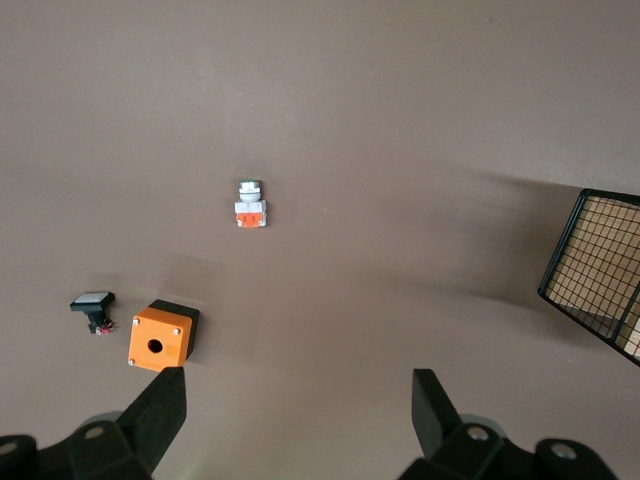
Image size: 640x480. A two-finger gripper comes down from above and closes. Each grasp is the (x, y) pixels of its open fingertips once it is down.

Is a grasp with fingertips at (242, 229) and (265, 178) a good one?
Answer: Yes

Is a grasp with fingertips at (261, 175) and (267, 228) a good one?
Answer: Yes

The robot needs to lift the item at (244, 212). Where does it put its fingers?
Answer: [[232, 202], [273, 203]]

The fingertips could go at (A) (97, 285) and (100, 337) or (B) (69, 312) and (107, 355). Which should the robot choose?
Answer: A

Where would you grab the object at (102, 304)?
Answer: [[79, 288], [116, 334]]

